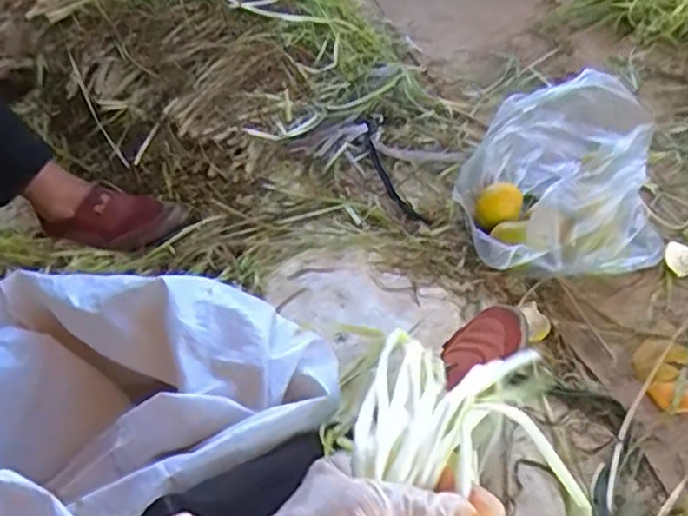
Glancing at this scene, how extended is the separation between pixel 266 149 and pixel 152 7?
286 mm

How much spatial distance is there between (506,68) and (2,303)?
3.584ft

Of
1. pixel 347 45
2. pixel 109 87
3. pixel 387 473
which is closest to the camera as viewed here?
pixel 387 473

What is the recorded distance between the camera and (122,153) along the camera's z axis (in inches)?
43.80

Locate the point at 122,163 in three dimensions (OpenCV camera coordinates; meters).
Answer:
(-0.376, -0.160, 1.124)

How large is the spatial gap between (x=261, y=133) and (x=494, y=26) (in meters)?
0.772

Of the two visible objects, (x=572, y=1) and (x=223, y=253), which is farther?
(x=572, y=1)

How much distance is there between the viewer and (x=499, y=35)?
5.081ft

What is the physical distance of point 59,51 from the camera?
118.6cm

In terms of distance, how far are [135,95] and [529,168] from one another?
0.667 meters

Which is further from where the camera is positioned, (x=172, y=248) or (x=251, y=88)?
(x=251, y=88)

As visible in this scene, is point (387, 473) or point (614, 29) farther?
point (614, 29)

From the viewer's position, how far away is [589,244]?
0.889 m

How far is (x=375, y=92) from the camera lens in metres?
1.257

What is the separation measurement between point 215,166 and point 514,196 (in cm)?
48.3

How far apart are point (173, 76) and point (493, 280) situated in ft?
1.986

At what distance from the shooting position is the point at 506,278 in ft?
3.122

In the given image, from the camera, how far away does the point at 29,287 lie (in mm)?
728

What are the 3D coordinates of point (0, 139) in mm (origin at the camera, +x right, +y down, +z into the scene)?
(-533, -184, 1030)

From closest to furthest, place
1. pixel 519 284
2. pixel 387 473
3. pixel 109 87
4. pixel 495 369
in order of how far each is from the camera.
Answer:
pixel 387 473 → pixel 495 369 → pixel 519 284 → pixel 109 87

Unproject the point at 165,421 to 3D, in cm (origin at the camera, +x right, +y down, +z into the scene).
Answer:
(-16.4, 15.1, 61.1)

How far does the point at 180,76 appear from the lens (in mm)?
1080

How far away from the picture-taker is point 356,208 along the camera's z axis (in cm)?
104.5
